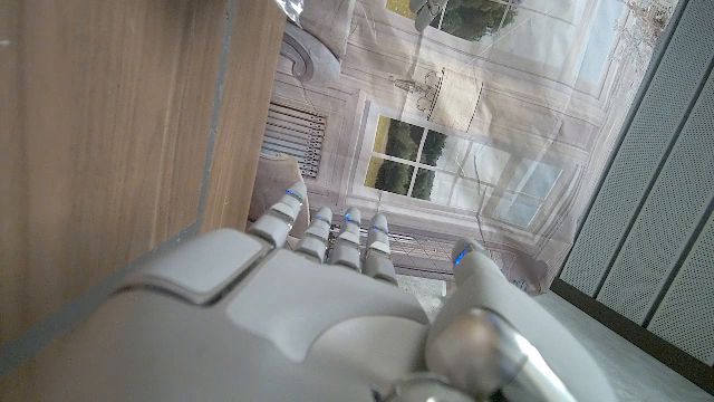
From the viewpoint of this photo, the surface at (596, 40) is fifty-six centimetres away.
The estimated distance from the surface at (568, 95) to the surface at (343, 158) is fifty-five centimetres.
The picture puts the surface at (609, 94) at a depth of sixty-one centimetres.
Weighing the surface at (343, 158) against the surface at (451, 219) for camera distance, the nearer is the surface at (343, 158).
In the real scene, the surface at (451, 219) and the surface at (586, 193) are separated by thirty-six centimetres, point to point.
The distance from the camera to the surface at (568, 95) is fifty-nine centimetres.
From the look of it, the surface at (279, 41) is fifty centimetres from the camera.
